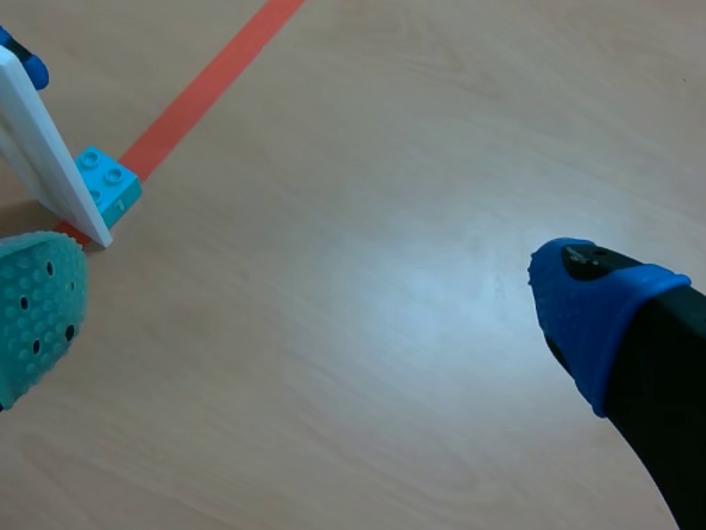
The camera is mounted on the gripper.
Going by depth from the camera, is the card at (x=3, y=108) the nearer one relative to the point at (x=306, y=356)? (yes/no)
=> Yes.
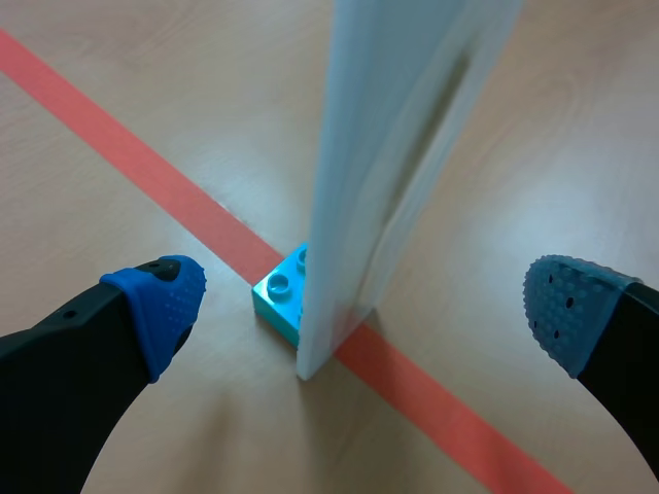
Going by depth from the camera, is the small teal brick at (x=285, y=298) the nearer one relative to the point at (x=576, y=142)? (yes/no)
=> Yes.
